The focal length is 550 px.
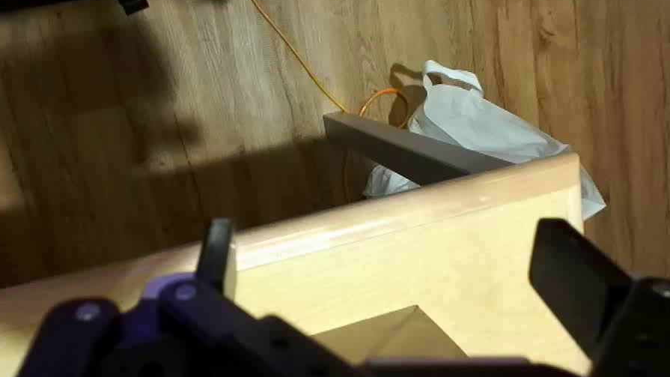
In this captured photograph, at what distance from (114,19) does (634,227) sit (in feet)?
4.61

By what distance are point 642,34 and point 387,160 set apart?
927 mm

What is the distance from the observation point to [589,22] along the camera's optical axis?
4.504 feet

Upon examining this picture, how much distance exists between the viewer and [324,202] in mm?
1295

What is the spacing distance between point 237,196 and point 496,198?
80.9cm

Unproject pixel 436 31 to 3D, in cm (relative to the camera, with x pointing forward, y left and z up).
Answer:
(127.4, -22.8, 35.6)

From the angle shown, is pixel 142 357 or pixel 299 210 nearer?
pixel 142 357

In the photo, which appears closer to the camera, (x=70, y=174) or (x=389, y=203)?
(x=389, y=203)

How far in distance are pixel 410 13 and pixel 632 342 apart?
1.23 meters

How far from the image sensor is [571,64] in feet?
4.54

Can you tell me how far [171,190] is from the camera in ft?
3.92

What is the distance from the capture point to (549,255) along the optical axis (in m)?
0.16

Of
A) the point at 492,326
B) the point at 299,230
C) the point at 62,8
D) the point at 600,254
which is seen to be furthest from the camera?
the point at 62,8

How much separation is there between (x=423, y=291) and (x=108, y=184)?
2.832 ft

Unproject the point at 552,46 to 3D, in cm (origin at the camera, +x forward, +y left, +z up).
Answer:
(136.1, -51.2, 33.7)

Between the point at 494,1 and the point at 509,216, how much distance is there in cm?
92.1

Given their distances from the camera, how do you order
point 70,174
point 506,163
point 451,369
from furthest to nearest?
point 70,174 > point 506,163 > point 451,369

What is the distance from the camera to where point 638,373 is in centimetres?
9.0

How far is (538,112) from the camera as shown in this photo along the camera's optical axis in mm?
1390

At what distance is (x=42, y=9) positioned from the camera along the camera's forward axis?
1047 mm

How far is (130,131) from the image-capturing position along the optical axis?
1.14 meters

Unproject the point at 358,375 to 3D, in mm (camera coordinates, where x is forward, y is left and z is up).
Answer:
(86, -3, -29)
